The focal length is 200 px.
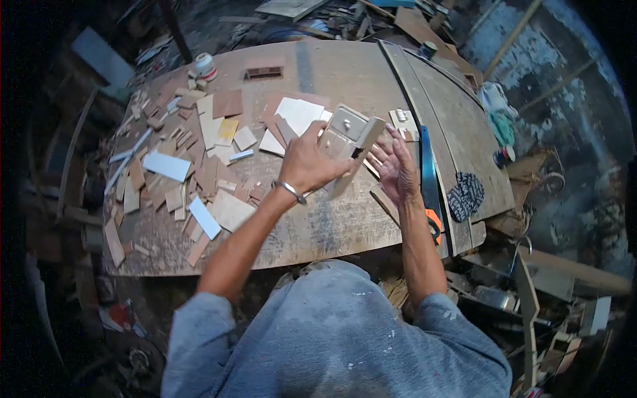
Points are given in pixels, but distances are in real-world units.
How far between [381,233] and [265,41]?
2154 millimetres

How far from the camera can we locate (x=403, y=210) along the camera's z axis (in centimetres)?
39.9

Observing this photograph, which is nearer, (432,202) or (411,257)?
(411,257)

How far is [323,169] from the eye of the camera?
303 mm

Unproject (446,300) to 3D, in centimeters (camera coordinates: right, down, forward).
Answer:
(21.6, 17.6, 30.4)

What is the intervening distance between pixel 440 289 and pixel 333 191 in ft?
0.977

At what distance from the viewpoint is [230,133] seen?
732mm

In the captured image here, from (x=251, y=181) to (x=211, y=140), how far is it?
10.70 inches

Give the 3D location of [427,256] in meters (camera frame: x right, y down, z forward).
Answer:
(0.197, 0.102, 0.369)

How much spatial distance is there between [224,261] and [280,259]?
0.426 meters

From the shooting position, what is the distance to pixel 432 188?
2.647 ft

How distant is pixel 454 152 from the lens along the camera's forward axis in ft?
2.948

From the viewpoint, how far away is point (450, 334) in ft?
0.715

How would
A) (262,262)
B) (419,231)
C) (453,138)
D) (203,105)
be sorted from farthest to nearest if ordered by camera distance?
(453,138)
(203,105)
(262,262)
(419,231)

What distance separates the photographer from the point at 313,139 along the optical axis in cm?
30.4

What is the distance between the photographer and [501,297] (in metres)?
0.832

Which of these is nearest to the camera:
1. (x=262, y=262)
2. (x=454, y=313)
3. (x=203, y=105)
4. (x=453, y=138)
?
(x=454, y=313)

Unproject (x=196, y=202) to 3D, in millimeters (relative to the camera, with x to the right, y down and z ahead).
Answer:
(-510, -12, 662)

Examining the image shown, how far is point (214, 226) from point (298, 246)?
0.312 metres

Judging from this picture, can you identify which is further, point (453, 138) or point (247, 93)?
point (453, 138)

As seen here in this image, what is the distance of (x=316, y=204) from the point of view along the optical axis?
743mm

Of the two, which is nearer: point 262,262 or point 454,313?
point 454,313

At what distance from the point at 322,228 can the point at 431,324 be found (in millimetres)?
516
